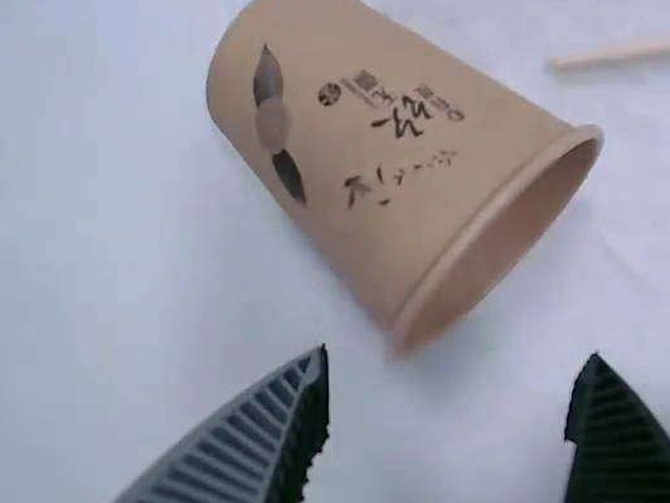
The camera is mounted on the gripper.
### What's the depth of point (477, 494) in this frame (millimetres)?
202mm.

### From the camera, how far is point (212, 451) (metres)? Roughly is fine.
0.10m.

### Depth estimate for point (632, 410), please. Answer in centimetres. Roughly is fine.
10cm.

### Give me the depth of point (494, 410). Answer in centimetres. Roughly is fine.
19cm.

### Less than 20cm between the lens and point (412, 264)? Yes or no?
Yes.

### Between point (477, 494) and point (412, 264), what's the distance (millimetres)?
132mm.

